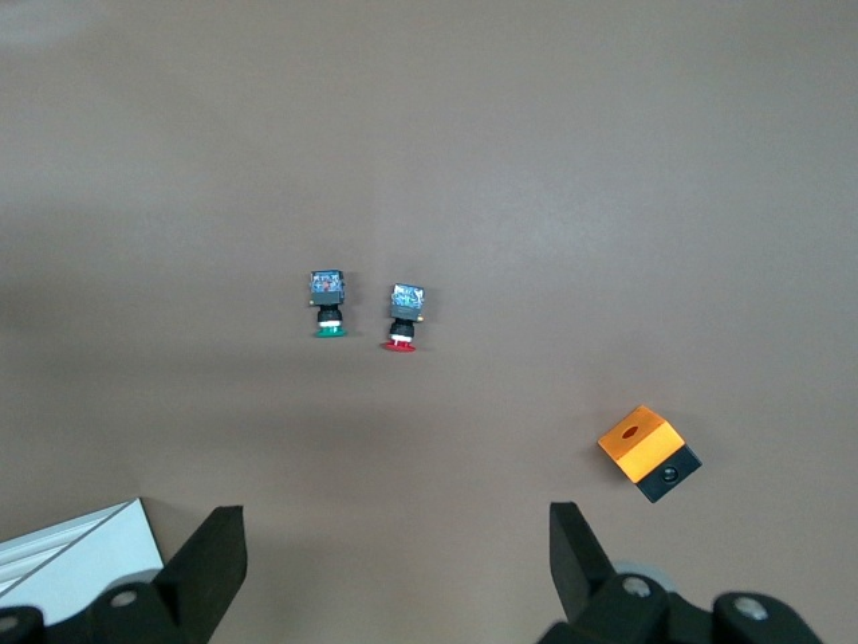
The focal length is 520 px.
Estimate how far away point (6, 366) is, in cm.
65.6
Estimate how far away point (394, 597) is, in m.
0.671
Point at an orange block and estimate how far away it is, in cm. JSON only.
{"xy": [645, 439], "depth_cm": 56.4}
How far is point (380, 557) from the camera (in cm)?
66.6
